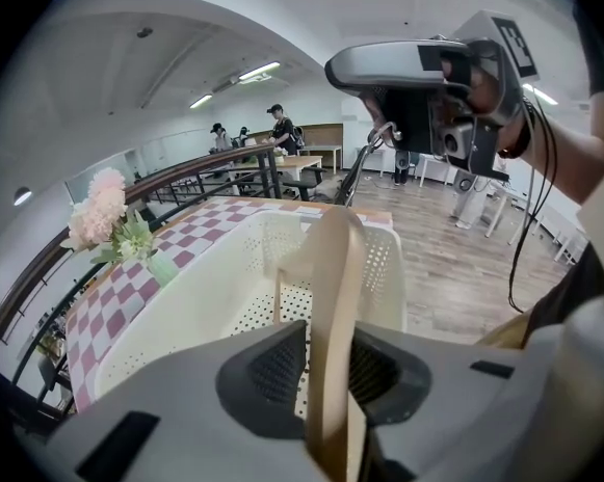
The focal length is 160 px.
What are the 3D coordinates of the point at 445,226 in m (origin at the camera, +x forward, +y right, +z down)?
(1.670, 1.970, -0.207)

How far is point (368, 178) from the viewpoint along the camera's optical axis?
3.570 metres

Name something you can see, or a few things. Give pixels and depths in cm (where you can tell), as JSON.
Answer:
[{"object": "wooden hanger", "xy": [338, 261]}, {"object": "cream perforated basket", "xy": [208, 292], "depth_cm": 21.6}]

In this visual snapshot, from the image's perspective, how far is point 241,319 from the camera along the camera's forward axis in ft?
0.887

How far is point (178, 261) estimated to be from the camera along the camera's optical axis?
43.9 centimetres

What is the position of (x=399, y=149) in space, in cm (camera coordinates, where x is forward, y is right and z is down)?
(12.9, 9.7, -9.4)

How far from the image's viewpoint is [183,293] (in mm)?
178

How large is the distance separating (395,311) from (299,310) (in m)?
0.186

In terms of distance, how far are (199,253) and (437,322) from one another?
1423 mm

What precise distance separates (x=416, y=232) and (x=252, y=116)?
18.521ft

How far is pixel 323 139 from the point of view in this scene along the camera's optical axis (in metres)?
4.032

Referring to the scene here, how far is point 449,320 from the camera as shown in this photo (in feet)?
2.546

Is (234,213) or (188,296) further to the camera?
(234,213)

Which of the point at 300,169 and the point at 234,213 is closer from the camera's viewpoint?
the point at 234,213

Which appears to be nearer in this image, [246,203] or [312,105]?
[246,203]

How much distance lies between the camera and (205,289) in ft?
0.692

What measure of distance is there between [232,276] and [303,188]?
975 millimetres

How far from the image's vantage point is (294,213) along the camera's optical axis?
0.939ft
